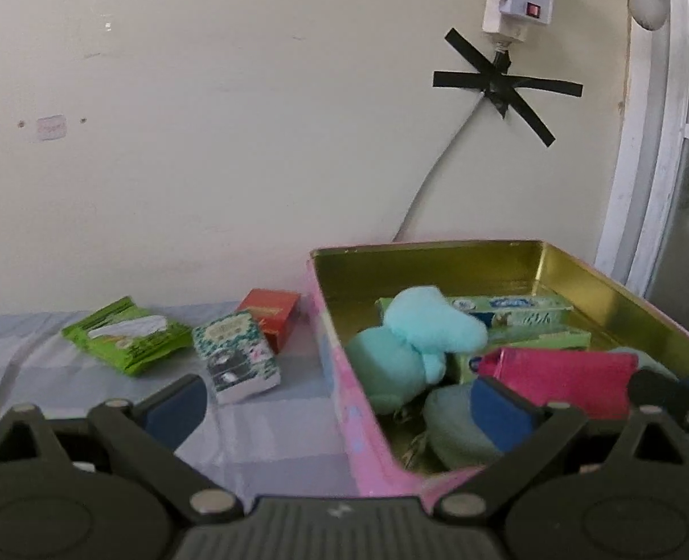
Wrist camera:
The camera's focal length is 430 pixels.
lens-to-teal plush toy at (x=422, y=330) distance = 302 millimetres
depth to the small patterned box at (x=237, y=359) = 328 millimetres
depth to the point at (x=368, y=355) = 298 millimetres
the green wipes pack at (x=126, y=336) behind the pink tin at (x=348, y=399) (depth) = 105 millimetres
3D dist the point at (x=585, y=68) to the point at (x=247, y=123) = 465 millimetres
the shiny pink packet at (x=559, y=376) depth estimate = 234 millimetres
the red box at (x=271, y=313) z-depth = 414 millimetres
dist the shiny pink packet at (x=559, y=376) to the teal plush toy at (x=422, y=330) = 105 millimetres
